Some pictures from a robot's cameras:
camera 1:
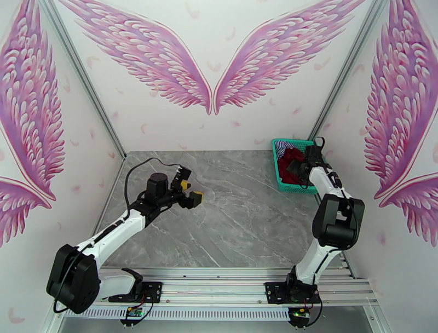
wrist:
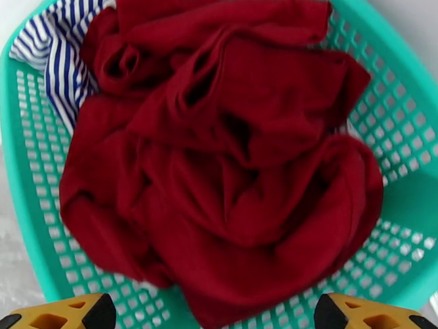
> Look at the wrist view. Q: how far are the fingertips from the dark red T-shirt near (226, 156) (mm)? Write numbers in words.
Ninety-five millimetres.
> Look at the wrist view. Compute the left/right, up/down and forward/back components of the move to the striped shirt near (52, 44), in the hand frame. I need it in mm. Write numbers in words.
Left one hundred thirty-six millimetres / up ninety-seven millimetres / forward one hundred fifty millimetres.
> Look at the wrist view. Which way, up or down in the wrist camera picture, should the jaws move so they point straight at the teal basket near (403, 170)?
Up.
